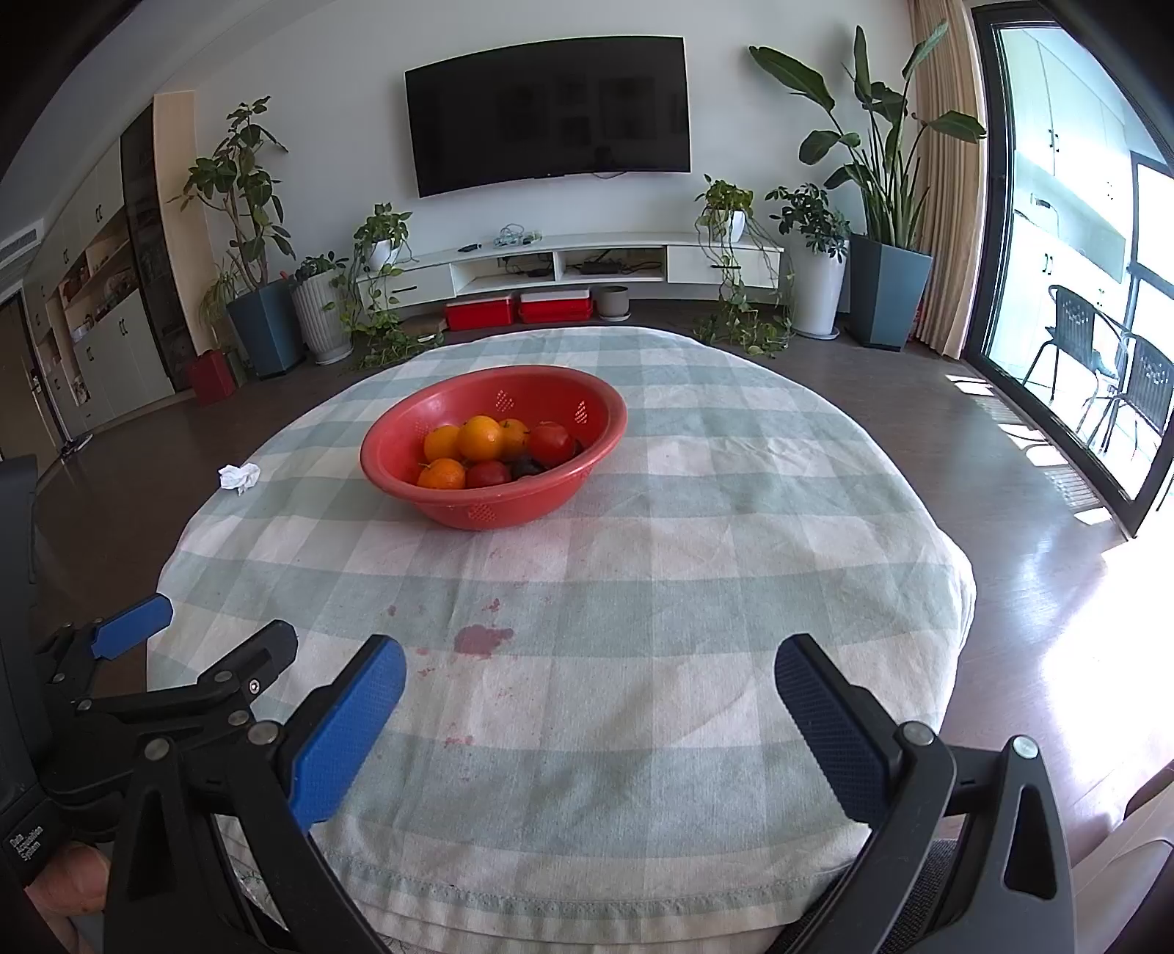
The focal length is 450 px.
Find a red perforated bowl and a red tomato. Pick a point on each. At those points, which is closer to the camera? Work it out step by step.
Red perforated bowl: at (527, 392), depth ≈ 39.2 cm
Red tomato: at (491, 472), depth ≈ 32.0 cm
Depths: 32.0 < 39.2
Closer: red tomato
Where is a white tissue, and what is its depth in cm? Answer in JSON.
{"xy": [234, 478], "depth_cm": 35.8}
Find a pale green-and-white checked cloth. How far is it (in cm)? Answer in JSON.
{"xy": [613, 776], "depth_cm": 17.8}
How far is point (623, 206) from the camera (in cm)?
187.1
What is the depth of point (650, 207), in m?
1.859
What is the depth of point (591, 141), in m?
1.605
